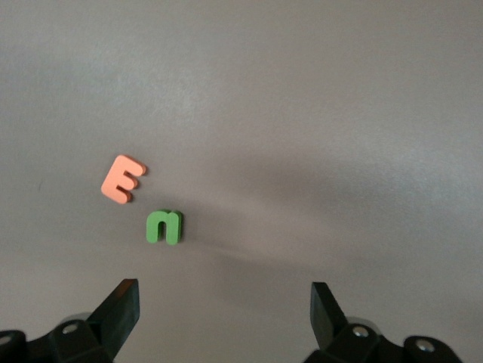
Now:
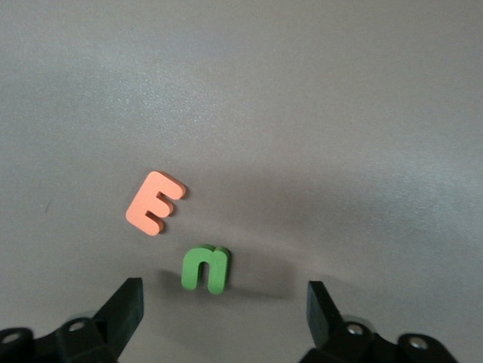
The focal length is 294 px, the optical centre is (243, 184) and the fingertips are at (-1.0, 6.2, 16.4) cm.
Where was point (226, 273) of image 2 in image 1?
[180, 229]
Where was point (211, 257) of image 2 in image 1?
[167, 218]
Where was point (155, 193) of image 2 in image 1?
[122, 171]
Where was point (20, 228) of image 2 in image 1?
[20, 204]
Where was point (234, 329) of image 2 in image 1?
[189, 270]
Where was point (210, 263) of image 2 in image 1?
[167, 222]
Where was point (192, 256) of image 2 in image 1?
[152, 218]
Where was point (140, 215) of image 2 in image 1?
[112, 189]
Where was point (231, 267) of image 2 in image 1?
[183, 224]
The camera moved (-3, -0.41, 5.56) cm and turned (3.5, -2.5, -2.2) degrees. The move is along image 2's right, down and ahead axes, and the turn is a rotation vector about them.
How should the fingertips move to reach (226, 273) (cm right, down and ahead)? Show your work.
In image 1: (180, 229)
Lens distortion: small
Without the rotation = (180, 229) rotated by (-3.5, 2.5, 2.2) degrees = (191, 245)
Disparity in x = 191 - 226 = -35 px
Pixels from centre = 191 - 243 = -52 px
Depth = (focal length * move right - pixels from centre * move ahead) / disparity = (294 * (-3) - (-52) * 5.56) / (-35) = (-882 - (-289.12)) / (-35) = -592.88 / (-35) = 16.9 cm
Right of the camera = (x - centre x) * depth / focal length = (226 - 243) * 16.9 / 294 = -1.0 cm
Down from the camera = (y - centre y) * depth / focal length = (273 - 184) * 16.9 / 294 = 5.1 cm
Offset = (right, down, depth) - fingertips = (-1.0, 5.1, 16.9) - (-1.0, 6.2, 16.4) = (0.0, -1.1, 0.5) cm
Between the fingers? maybe
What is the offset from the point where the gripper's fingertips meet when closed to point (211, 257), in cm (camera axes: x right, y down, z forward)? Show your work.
In image 1: (167, 218)
Lens distortion: small
Without the rotation = (167, 218) rotated by (-3.5, 2.5, 2.2) degrees = (178, 233)
Disparity in x = 178 - 211 = -33 px
Pixels from centre = 178 - 243 = -65 px
Depth = (focal length * move right - pixels from centre * move ahead) / disparity = (294 * (-3) - (-65) * 5.56) / (-33) = (-882 - (-361.4)) / (-33) = -520.6 / (-33) = 15.8 cm
Right of the camera = (x - centre x) * depth / focal length = (211 - 243) * 15.8 / 294 = -1.7 cm
Down from the camera = (y - centre y) * depth / focal length = (257 - 184) * 15.8 / 294 = 3.9 cm
Offset = (right, down, depth) - fingertips = (-1.7, 3.9, 15.8) - (-1.0, 6.2, 16.4) = (-0.7, -2.3, -0.6) cm
Between the fingers? no
